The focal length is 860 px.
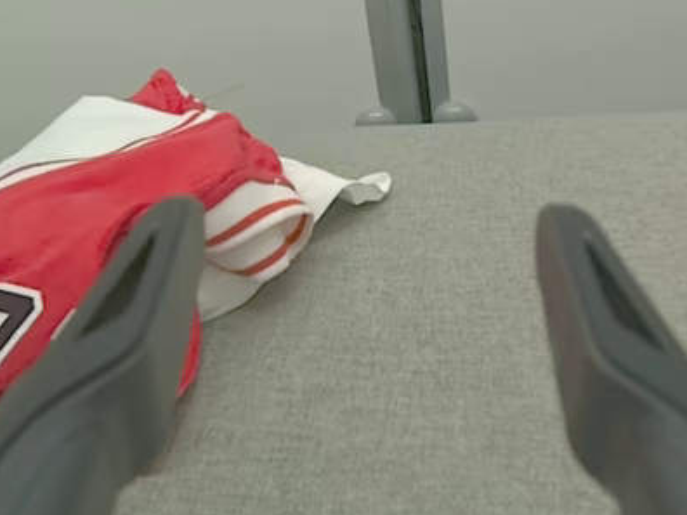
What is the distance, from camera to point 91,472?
0.076m

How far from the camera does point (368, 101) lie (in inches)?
28.99

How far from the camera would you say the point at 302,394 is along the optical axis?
0.270 m

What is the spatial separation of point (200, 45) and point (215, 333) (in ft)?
1.605

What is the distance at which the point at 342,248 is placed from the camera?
1.105 ft

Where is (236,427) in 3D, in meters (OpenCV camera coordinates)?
(-0.032, 0.051, 0.263)

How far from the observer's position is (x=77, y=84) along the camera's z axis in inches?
30.74

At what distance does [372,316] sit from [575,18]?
17.82 inches

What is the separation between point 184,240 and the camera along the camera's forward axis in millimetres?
98

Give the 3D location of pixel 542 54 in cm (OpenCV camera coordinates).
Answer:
(16.4, -16.8, 68.2)

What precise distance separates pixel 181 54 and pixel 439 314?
1.719 ft

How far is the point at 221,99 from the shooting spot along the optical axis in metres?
0.760

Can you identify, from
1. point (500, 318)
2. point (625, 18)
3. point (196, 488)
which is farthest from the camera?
point (625, 18)

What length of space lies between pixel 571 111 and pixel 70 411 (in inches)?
26.73

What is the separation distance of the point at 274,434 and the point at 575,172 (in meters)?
0.187

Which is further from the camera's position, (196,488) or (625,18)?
(625,18)

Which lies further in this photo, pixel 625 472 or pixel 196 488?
pixel 196 488

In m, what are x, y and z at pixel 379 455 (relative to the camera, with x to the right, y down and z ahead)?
(0.010, 0.056, 0.246)

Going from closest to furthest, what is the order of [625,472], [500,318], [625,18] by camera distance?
[625,472]
[500,318]
[625,18]

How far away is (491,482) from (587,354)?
0.160 meters

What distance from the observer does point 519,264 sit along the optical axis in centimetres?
31.0

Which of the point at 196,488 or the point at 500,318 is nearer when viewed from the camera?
the point at 196,488

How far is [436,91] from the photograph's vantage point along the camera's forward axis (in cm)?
72.4
